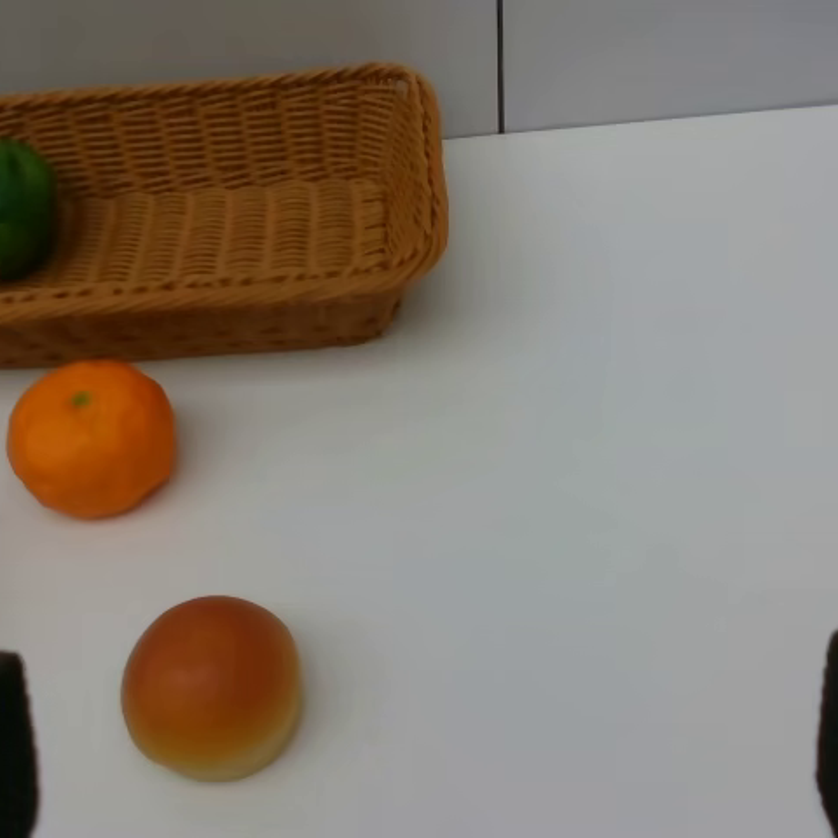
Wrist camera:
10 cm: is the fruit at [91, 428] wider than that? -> No.
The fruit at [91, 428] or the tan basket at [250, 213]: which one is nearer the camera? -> fruit
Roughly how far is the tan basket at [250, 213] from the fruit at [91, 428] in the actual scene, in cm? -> 20.5
